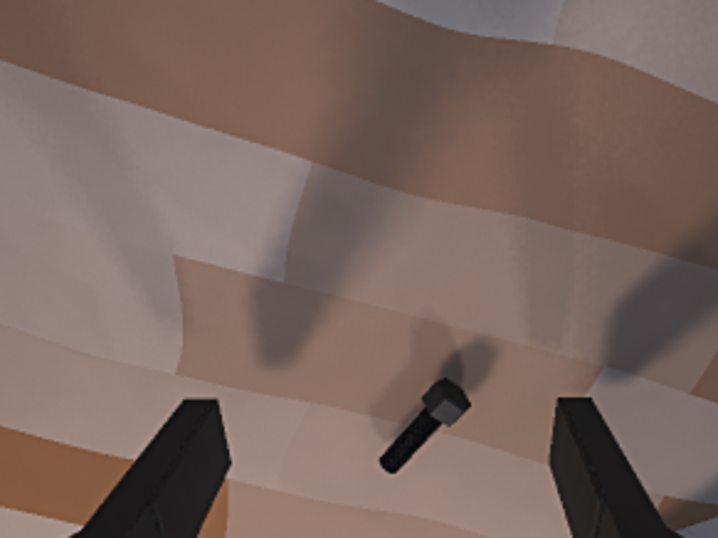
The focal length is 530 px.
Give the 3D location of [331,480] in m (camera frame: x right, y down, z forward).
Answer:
(-0.009, 0.076, 0.184)

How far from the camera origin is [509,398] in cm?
16.4

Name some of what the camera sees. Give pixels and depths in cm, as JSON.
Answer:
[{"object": "bolt", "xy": [435, 413], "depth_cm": 15.5}]

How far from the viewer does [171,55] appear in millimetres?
146

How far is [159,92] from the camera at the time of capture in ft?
0.490

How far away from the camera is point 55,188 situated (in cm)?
16.2

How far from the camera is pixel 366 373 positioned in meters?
0.168

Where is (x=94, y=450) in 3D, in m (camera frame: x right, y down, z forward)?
(-0.091, 0.065, 0.193)

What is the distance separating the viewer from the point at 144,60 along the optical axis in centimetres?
14.7

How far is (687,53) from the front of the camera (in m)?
0.127

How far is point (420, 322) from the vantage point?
6.27 inches
